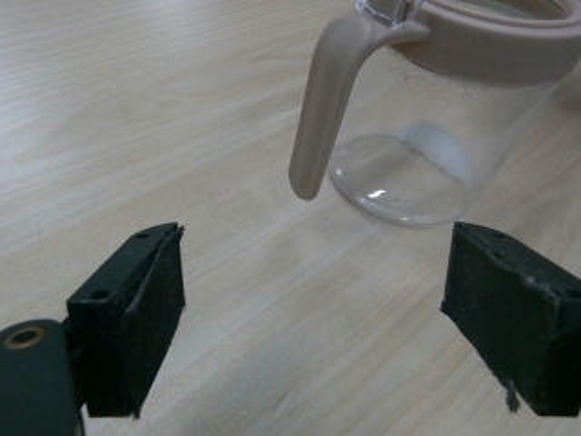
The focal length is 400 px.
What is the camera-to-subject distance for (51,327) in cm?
6.6

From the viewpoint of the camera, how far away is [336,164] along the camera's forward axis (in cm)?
18.8

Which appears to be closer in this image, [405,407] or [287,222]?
[405,407]

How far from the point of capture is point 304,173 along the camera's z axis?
0.15m

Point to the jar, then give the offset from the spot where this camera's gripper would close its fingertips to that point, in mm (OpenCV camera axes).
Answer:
[425,155], offset (46, -33, 45)

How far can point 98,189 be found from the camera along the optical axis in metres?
0.18

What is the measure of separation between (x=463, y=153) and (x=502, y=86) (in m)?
0.04

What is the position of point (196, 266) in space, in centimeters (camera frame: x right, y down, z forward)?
(-3.8, 2.0, 16.0)

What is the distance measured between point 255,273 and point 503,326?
0.331 ft

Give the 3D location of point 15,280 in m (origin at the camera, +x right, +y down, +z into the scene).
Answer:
(-0.104, 0.024, 0.146)

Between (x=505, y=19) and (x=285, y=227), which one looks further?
(x=285, y=227)

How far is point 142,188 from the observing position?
18.4 centimetres

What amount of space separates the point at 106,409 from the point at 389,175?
136mm

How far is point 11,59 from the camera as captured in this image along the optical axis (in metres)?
0.24

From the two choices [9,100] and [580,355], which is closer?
[580,355]

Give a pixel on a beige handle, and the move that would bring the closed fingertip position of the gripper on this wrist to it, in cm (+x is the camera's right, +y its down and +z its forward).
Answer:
[325, 100], offset (0.4, -4.6, 1.5)

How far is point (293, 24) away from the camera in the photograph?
31.4 cm

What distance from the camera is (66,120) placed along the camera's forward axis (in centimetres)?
20.8

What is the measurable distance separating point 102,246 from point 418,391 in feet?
0.44
